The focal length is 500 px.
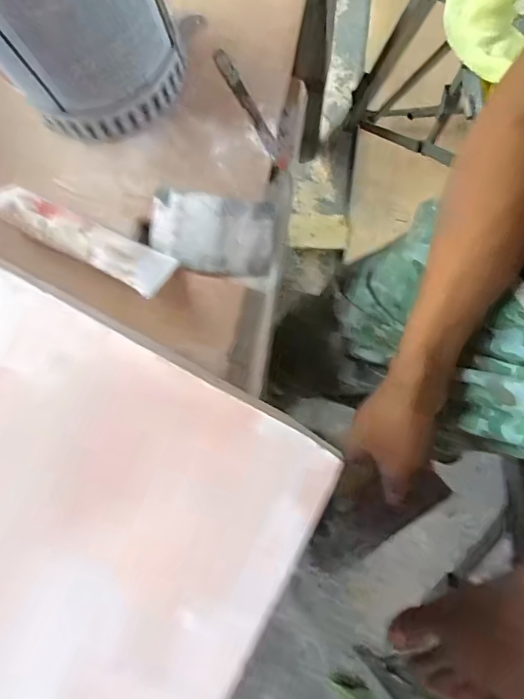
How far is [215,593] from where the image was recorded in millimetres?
305

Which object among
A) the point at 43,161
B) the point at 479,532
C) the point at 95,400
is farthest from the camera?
the point at 479,532

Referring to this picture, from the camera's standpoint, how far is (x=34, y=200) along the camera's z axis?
44.8 centimetres

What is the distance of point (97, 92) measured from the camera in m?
0.404

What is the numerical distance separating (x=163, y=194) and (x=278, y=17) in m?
0.249

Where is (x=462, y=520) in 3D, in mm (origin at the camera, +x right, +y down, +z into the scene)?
(439, 346, 1128)

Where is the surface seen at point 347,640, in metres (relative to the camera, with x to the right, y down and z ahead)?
(0.186, 0.570, 1.144)

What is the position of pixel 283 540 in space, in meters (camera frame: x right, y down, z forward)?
(0.015, 0.100, 0.304)

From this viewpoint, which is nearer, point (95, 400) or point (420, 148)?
point (95, 400)

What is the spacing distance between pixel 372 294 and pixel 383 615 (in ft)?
2.922

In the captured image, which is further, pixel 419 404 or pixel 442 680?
pixel 442 680

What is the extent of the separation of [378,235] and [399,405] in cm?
84.4

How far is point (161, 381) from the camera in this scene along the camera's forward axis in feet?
1.024

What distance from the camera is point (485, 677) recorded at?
0.474 metres

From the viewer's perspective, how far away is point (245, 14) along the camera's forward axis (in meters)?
0.492

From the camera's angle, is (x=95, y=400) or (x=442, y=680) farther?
(x=442, y=680)

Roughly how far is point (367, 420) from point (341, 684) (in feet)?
2.945

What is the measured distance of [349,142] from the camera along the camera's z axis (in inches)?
46.98

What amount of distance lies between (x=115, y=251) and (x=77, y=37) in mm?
168

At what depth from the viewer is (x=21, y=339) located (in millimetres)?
320

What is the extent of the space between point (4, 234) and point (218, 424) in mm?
297

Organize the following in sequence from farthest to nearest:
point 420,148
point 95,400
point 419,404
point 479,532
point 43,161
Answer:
point 479,532
point 420,148
point 43,161
point 419,404
point 95,400

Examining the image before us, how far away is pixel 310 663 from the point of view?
1142 millimetres
